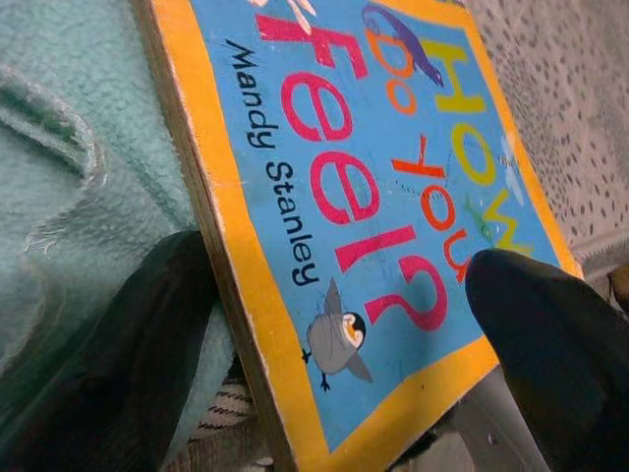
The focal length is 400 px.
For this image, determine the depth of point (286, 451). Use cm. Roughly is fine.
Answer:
About 8 centimeters.
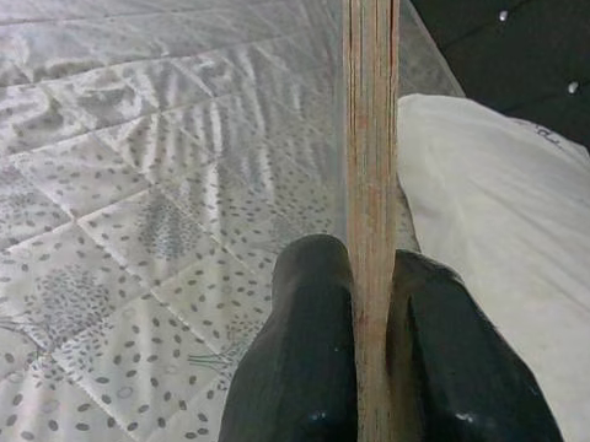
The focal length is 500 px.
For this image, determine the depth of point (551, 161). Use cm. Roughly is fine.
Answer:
About 63 centimeters.
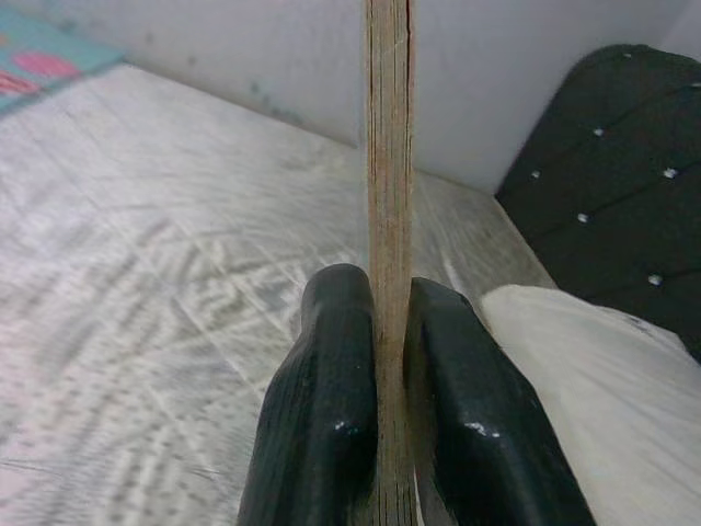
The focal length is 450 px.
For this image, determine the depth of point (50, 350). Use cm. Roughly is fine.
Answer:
About 46 centimeters.
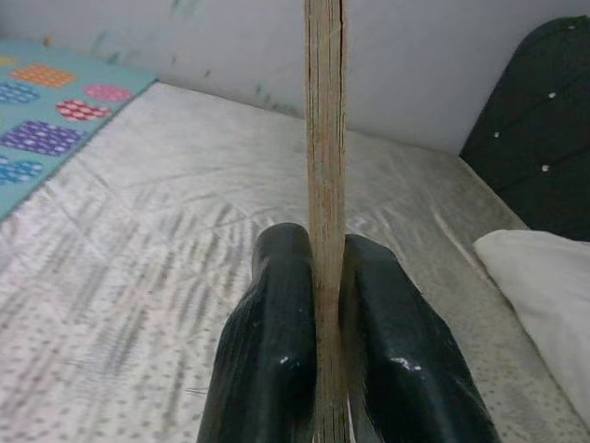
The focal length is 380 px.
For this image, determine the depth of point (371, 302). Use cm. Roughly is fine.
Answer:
About 7 centimeters.
